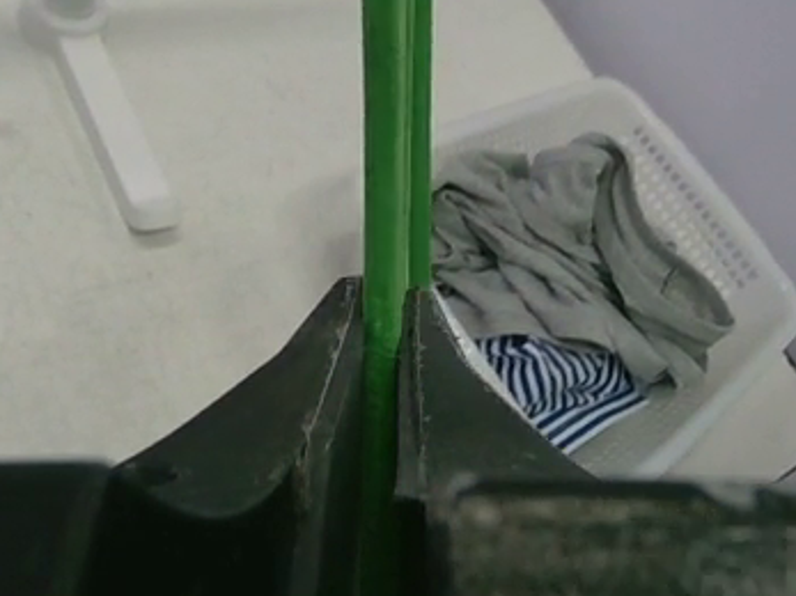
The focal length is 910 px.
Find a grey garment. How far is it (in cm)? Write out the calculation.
Location: (549, 253)
Edges: (561, 341), (613, 143)
Apparent size = sqrt((613 - 561)^2 + (341 - 143)^2) = 205 px
Physical size: about 14.1 cm
Distance = focal length * physical size / apparent size = 910 * 14.1 / 205 = 62.6 cm
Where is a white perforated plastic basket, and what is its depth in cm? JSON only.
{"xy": [687, 207], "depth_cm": 78.2}
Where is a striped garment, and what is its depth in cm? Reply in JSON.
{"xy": [574, 390], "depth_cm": 59.9}
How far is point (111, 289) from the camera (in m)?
0.552
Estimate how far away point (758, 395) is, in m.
0.819
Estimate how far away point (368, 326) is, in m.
0.120
